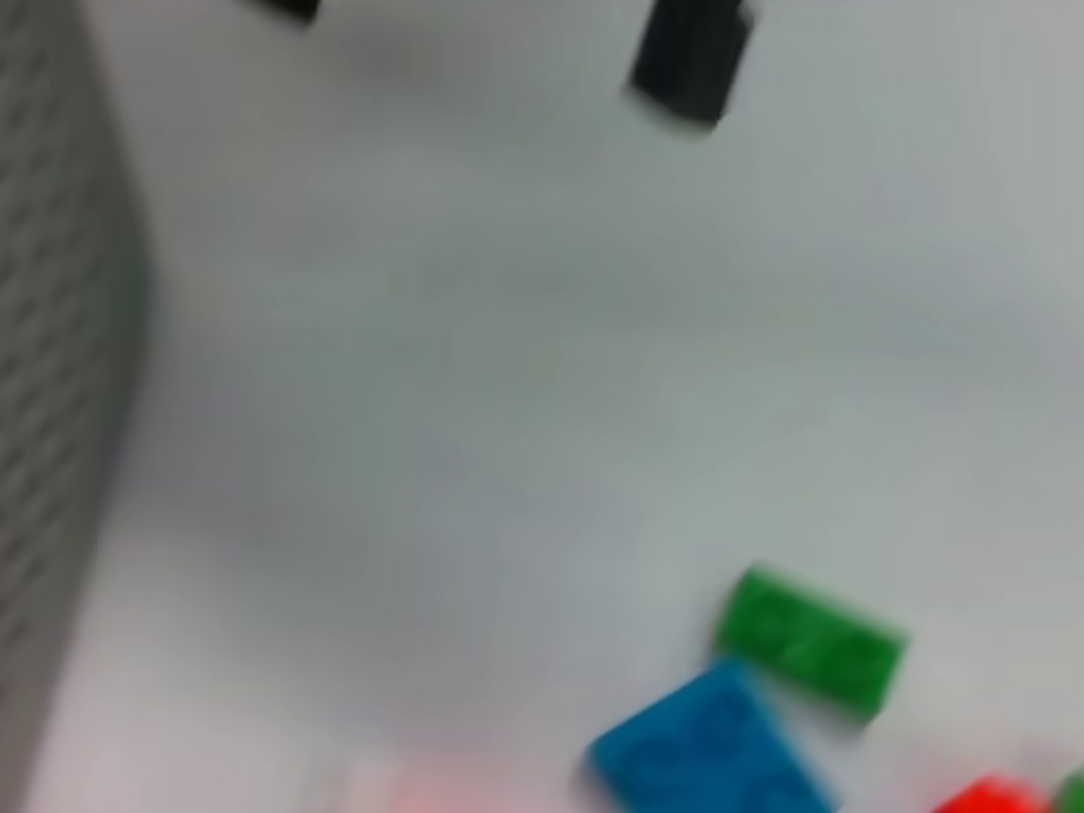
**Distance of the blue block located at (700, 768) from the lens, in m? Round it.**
0.24

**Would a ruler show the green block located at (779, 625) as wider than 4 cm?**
no

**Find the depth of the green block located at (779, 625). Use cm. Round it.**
25

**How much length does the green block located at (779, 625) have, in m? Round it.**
0.03

